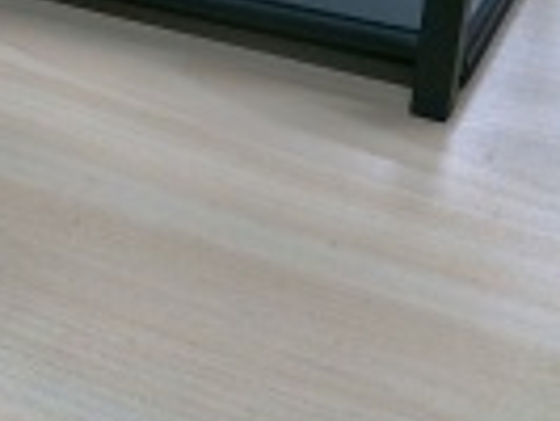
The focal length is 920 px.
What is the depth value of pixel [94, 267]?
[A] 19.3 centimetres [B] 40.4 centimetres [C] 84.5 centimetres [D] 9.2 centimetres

A

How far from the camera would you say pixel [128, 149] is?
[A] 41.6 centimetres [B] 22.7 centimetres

B

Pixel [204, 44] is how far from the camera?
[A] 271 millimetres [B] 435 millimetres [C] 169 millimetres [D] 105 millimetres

A

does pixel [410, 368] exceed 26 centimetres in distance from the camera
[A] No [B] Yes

A

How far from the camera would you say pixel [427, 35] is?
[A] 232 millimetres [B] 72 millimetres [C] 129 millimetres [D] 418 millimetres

A

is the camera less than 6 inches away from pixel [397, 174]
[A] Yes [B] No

B

